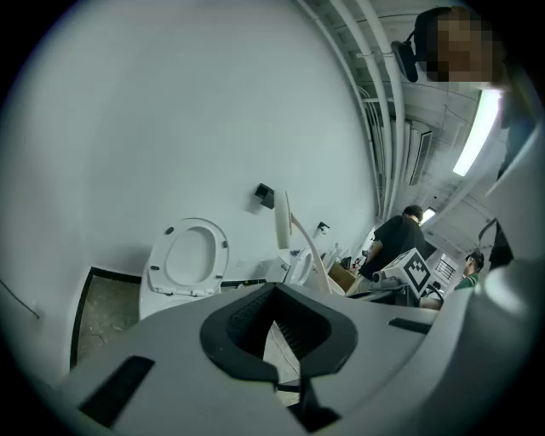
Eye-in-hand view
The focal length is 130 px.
What distance separates point column 298, row 168 from the camera? No need to be exact.
Approx. 102 cm.
Give the depth of point column 207, row 201 relative to the camera. No need to be exact.
Approx. 76 cm.
How far into the scene is point column 337, row 149, counting from the camera? No need to be exact.
Approx. 116 cm.
How far is point column 388, row 190 away from point column 301, row 247? No need to be exact.
Approx. 213 cm.
Camera-wise, point column 301, row 247 or point column 302, row 220, which is closer?
Point column 302, row 220.
camera to point column 388, row 190 longer than camera to point column 386, row 270? Return a boolean.
True
Measure the straight-line distance from point column 298, row 168 to point column 337, row 149. No need to be exact.
Approx. 57 cm.
What's the straight distance from point column 386, row 270 over to point column 207, row 201? No need to be exact.
Approx. 87 cm.
